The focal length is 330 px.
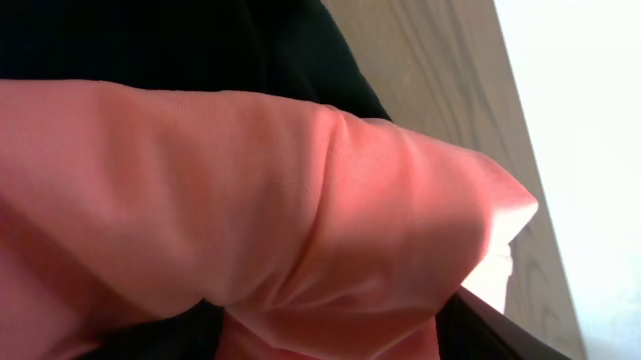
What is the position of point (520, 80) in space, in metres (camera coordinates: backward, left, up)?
(-0.367, -0.223, 0.115)

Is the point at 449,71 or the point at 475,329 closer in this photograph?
the point at 475,329

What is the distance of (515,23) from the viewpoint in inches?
12.98

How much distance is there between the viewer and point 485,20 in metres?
0.314

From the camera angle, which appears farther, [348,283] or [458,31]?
[458,31]

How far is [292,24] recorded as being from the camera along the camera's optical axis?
16.6 centimetres

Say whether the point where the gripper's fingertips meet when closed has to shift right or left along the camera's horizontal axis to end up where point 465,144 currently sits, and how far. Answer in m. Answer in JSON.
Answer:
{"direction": "right", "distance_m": 0.131}

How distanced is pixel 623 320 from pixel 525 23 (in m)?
0.541

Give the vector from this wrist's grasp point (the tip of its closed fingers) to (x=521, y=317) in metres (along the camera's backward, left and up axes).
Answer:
(-0.318, -0.254, -0.142)

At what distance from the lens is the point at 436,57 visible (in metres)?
0.261

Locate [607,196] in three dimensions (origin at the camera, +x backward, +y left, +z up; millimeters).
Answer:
(-403, -355, -19)

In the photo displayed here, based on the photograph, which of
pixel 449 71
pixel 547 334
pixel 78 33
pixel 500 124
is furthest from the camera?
pixel 547 334

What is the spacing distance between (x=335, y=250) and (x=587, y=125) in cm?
40.6

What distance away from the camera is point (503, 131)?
35.1cm

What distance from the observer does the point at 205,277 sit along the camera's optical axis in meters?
0.079

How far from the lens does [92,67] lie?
116 mm

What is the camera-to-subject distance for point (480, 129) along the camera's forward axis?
0.316 m

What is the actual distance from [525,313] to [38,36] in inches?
20.81

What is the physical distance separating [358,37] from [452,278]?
162 millimetres

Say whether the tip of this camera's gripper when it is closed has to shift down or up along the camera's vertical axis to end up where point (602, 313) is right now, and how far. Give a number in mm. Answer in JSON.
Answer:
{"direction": "down", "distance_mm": 197}

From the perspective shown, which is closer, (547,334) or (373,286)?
(373,286)

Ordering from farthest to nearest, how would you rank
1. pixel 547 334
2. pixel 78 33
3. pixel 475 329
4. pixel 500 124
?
1. pixel 547 334
2. pixel 500 124
3. pixel 78 33
4. pixel 475 329

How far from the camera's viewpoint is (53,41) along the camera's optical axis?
10.9cm

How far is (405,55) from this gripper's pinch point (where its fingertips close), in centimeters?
19.7

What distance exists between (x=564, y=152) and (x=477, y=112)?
175 mm

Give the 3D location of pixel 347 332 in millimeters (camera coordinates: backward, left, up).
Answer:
(-95, -7, -44)

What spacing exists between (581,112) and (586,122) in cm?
1.4
